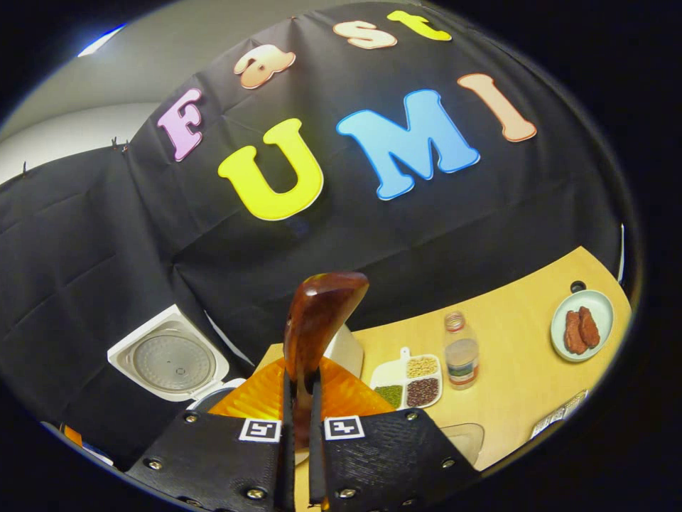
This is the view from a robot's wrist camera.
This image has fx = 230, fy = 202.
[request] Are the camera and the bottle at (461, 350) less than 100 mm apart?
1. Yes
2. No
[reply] 2
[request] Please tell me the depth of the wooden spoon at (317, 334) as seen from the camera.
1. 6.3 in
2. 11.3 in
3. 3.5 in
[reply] 3
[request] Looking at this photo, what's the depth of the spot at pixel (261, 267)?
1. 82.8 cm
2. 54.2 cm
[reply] 1
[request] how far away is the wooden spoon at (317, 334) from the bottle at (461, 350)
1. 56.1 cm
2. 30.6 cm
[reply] 2
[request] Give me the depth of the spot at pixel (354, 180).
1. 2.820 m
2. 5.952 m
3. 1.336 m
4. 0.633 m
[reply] 4
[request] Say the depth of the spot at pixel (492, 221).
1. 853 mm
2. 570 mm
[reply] 2
